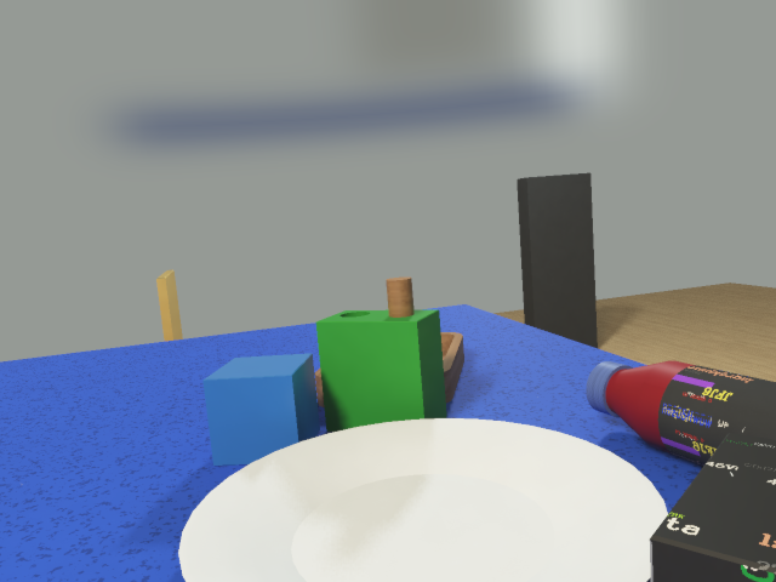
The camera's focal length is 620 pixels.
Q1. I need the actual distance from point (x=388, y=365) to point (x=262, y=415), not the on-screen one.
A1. 8cm

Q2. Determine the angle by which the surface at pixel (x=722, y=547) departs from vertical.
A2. 89°

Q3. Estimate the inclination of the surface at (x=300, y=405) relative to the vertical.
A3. 1°

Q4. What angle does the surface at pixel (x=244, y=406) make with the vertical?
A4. 0°

